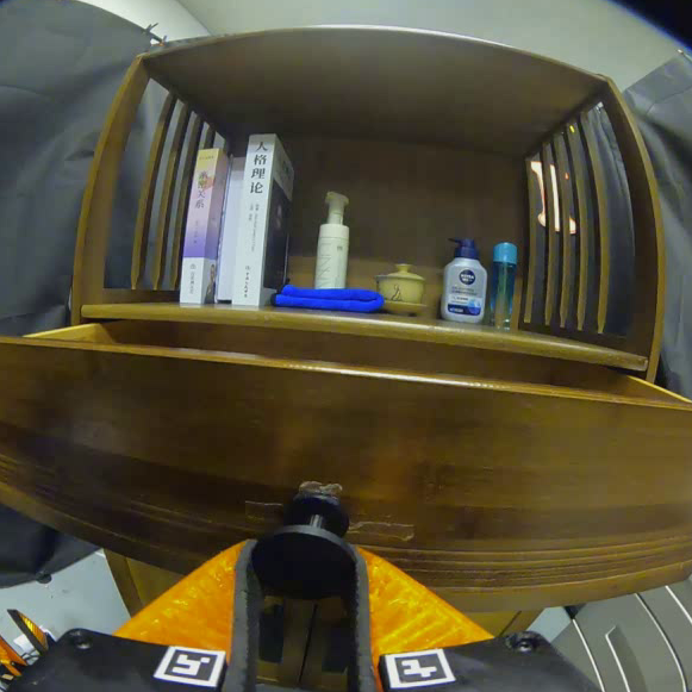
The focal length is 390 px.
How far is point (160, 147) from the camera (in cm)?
37.3
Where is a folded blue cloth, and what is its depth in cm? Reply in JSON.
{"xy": [330, 298], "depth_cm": 47.9}
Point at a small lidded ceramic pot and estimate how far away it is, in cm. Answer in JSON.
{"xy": [401, 286], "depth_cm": 52.6}
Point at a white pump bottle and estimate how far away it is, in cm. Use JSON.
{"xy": [332, 243], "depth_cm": 51.5}
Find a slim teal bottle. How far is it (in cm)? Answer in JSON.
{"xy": [504, 282], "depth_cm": 50.1}
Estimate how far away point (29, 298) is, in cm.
68.9
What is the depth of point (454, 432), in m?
0.144
